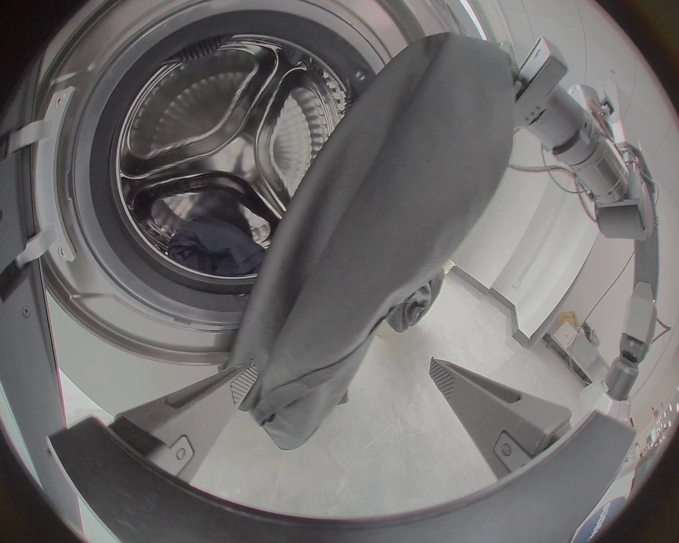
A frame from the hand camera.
The camera is separated from the navy garment at (216, 247) by twenty-five centimetres.
Comparing how far the surface at (292, 169) and the surface at (238, 153) are from the camera, the nearer is the surface at (238, 153).
A string stretched from the navy garment at (216, 247) to the surface at (238, 153) would measure twenty-one centimetres.
